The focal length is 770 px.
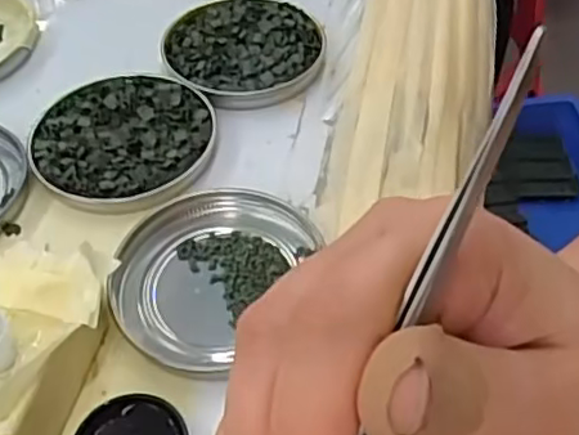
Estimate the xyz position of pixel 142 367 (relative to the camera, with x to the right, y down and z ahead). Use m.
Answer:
(-0.051, 0.051, 0.271)

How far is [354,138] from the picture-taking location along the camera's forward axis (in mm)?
338

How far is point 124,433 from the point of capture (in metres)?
0.26

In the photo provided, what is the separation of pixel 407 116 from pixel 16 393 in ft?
0.65

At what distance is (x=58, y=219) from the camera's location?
1.043ft

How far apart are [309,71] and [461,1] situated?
10.4cm

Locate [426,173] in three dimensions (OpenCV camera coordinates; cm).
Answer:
(5.9, -1.9, 32.7)

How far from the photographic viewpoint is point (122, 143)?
13.19 inches

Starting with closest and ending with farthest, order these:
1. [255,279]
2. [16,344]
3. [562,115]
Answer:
[16,344] < [255,279] < [562,115]

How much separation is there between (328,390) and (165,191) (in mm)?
189

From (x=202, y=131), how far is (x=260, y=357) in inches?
7.67

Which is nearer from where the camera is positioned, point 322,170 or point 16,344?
point 16,344

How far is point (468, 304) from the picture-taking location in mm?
158

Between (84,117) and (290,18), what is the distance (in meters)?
0.11

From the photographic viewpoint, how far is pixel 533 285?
0.17 metres

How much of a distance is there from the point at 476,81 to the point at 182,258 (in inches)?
6.62

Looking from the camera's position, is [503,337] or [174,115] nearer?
[503,337]

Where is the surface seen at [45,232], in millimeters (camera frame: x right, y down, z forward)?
(-98, 6, 312)

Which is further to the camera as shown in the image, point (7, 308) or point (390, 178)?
point (390, 178)

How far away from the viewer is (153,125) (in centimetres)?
34.0

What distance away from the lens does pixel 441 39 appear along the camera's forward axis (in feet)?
1.24

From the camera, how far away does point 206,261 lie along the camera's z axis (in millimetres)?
298

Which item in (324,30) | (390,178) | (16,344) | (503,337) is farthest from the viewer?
(324,30)
